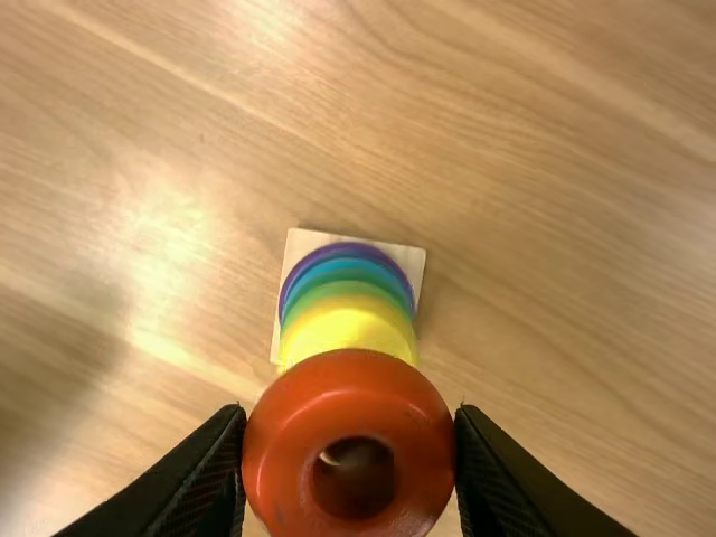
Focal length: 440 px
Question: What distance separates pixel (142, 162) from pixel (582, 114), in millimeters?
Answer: About 277 mm.

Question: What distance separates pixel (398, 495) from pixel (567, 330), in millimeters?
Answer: About 244 mm.

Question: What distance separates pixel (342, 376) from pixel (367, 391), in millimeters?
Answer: About 6 mm.

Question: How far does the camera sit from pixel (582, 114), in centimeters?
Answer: Maybe 27.2 cm.

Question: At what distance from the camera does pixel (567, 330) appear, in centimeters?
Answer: It's roughly 28.9 cm from the lens.

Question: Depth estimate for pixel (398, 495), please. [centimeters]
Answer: Roughly 8.7 cm from the viewpoint.

